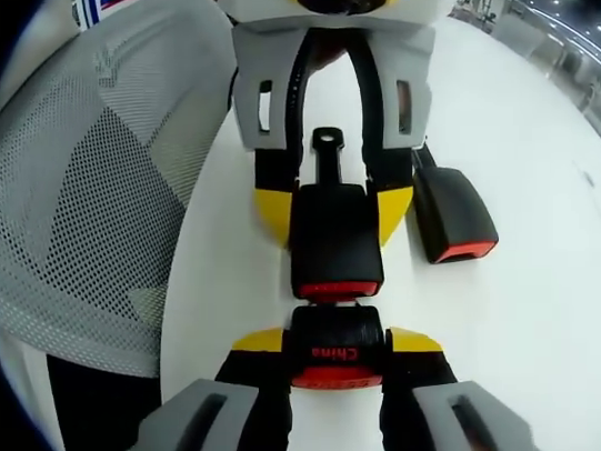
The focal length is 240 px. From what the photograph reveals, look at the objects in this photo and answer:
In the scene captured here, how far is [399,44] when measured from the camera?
0.245 ft

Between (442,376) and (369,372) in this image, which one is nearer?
(442,376)

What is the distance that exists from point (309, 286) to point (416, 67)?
0.400ft

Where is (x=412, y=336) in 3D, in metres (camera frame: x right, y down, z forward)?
(0.050, 0.050, 0.089)

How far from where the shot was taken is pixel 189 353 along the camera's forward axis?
0.427 ft

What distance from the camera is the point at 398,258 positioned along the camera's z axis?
0.156 m

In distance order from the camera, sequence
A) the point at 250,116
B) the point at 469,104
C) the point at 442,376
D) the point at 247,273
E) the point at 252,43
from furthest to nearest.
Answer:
the point at 469,104 → the point at 247,273 → the point at 250,116 → the point at 252,43 → the point at 442,376

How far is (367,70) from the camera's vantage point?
9.1 centimetres

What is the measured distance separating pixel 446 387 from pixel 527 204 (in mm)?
237

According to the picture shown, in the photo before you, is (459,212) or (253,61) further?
(459,212)

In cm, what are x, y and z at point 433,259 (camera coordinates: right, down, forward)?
(8.9, 2.3, 13.9)

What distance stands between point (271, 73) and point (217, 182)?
13.1cm

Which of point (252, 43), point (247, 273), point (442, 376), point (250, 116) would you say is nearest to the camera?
point (442, 376)

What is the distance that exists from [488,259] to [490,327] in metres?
0.058

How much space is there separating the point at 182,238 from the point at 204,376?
4.20 inches

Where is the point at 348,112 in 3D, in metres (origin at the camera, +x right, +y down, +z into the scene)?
(0.050, -0.125, 0.236)

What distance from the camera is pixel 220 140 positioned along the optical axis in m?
0.231

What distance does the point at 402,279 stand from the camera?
149 mm

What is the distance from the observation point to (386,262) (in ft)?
0.508

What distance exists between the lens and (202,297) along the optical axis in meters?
0.151

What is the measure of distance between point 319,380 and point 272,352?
0.116 ft

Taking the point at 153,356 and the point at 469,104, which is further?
the point at 469,104

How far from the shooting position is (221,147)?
0.738 feet
